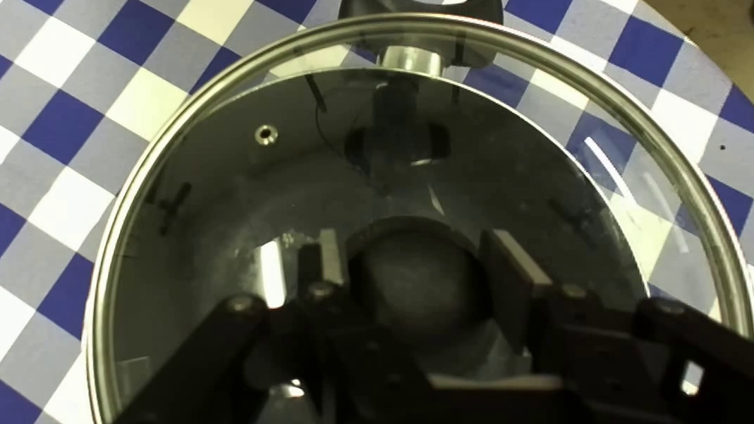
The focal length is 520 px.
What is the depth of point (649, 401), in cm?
8.4
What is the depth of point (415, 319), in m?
0.15
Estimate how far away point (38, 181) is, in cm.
34.7
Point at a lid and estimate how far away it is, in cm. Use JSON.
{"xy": [404, 154], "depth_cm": 21.3}
